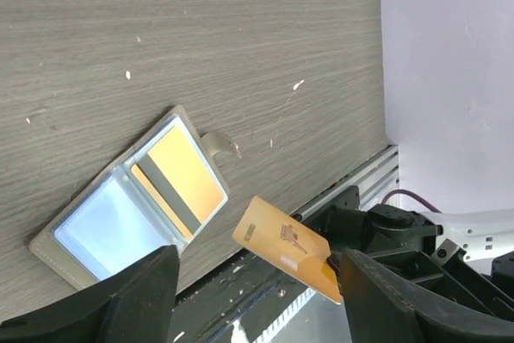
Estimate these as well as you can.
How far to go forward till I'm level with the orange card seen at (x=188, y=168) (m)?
0.146
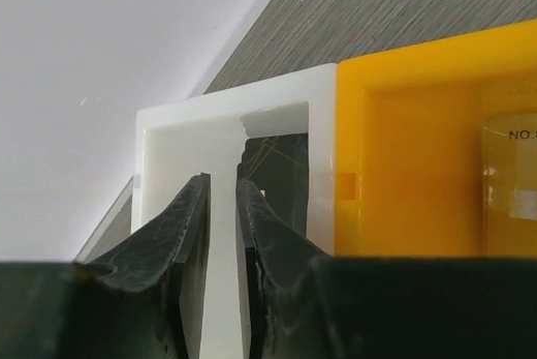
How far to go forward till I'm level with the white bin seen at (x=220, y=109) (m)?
0.034
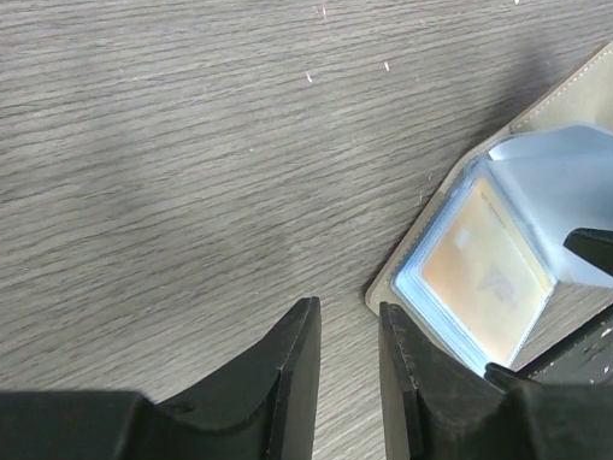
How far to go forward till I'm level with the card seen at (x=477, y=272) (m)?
0.060
